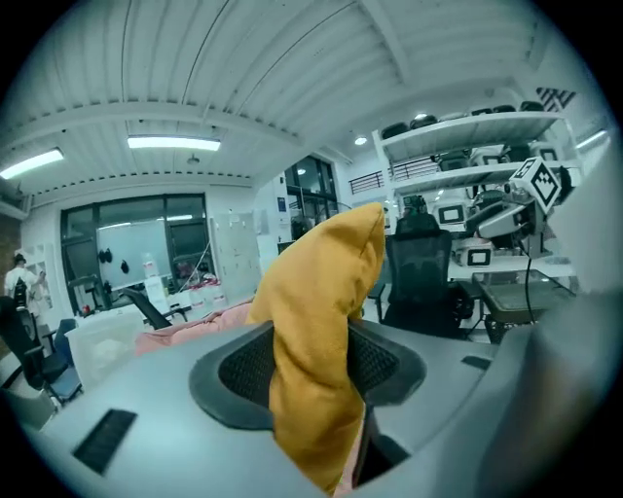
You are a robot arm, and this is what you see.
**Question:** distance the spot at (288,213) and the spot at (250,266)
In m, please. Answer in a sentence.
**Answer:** I get 2.03 metres.

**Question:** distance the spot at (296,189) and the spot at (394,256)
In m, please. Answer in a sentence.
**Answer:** I get 4.48 metres.

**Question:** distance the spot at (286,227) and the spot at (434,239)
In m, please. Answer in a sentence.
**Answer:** I get 3.68 metres.

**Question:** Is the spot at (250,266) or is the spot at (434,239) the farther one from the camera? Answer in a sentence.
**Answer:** The spot at (250,266), it's more distant.

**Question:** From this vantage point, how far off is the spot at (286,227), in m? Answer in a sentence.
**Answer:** The camera is 4.18 metres from the spot at (286,227).

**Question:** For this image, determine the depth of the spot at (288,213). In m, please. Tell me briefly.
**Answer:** Around 4.26 metres.

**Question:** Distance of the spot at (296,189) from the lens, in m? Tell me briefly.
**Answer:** Close to 4.84 metres.

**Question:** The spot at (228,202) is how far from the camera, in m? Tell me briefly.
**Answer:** Somewhere near 3.02 metres.

